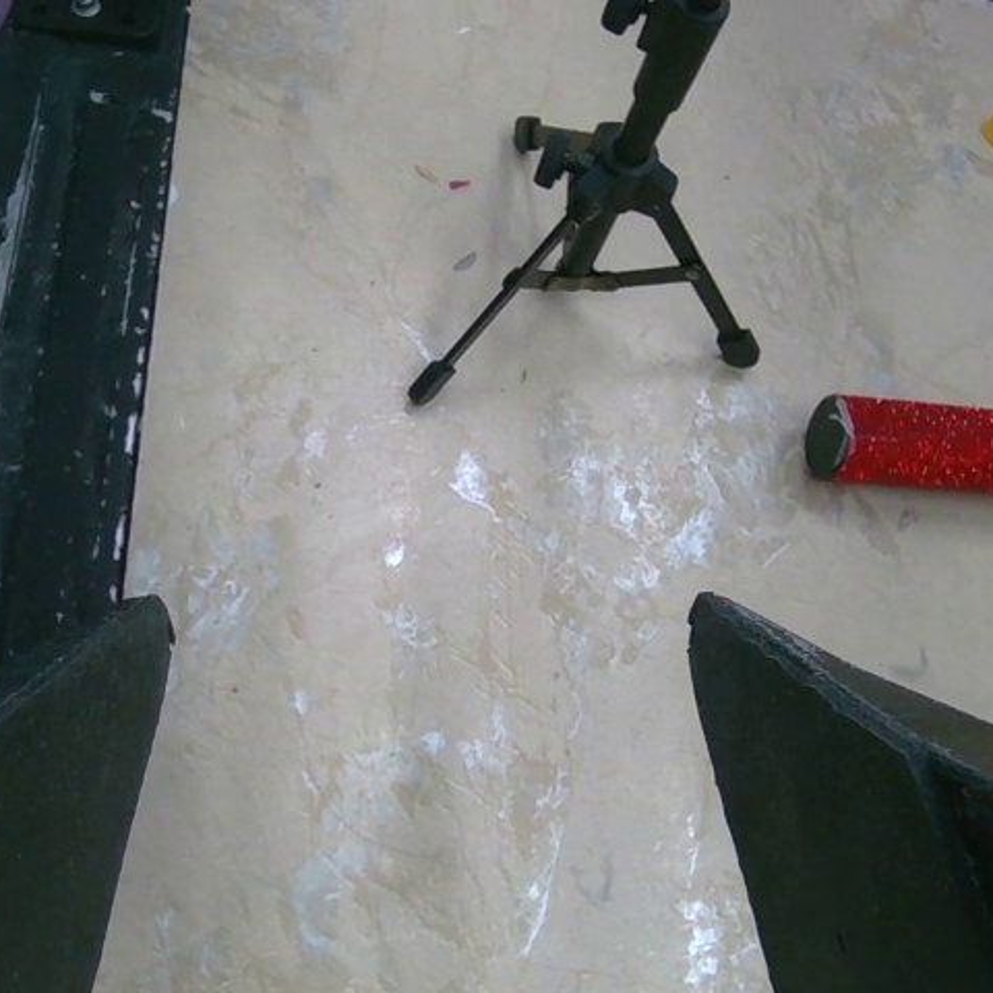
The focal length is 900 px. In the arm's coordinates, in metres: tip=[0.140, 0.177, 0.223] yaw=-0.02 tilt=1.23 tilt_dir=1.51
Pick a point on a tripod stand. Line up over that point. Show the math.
Tripod stand: at (621, 181)
Where the gripper would land: (351, 801)
Error right in the image ≈ 0.088 m
Error up in the image ≈ 0.216 m
Image right, in the arm's axes = (cos(yaw), sin(yaw)) = (cos(-0.02), sin(-0.02)) = (1.000, -0.020)
Image up, in the arm's axes = (-sin(yaw), cos(yaw)) = (0.020, 1.000)
Move = error right * image right + error up * image up = 0.088 * (1.000, -0.020) + 0.216 * (0.020, 1.000) = (0.092, 0.214) m
New position = tip + move = (0.140, 0.177) + (0.092, 0.214) = (0.232, 0.391) m
Length of the move = sqrt(0.092^2 + 0.214^2) = 0.233 m
Lined up to begin with (within 0.02 m)? 0.233 >= 0.02, so no
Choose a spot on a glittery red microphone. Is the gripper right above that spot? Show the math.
Glittery red microphone: at (890, 443)
Where the gripper would land: (351, 801)
Error right in the image ≈ 0.223 m
Error up in the image ≈ 0.145 m
Image right, in the arm's axes = (cos(yaw), sin(yaw)) = (cos(-0.02), sin(-0.02)) = (1.000, -0.020)
Image up, in the arm's axes = (-sin(yaw), cos(yaw)) = (0.020, 1.000)
Move = error right * image right + error up * image up = 0.223 * (1.000, -0.020) + 0.145 * (0.020, 1.000) = (0.226, 0.141) m
New position = tip + move = (0.140, 0.177) + (0.226, 0.141) = (0.366, 0.318) m
Length of the move = sqrt(0.226^2 + 0.141^2) = 0.266 m
Lined up (within 0.02 m)? 0.266 >= 0.02, so no
